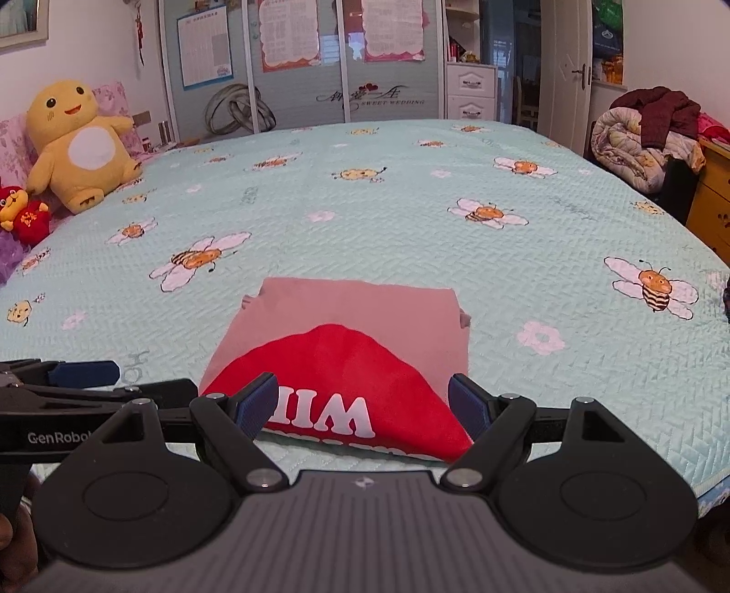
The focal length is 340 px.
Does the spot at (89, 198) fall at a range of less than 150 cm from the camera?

yes

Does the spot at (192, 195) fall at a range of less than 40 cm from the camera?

no

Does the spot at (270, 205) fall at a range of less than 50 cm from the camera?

no

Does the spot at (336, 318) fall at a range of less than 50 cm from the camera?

yes

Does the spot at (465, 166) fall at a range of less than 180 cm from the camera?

yes

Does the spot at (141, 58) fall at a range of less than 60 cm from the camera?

no

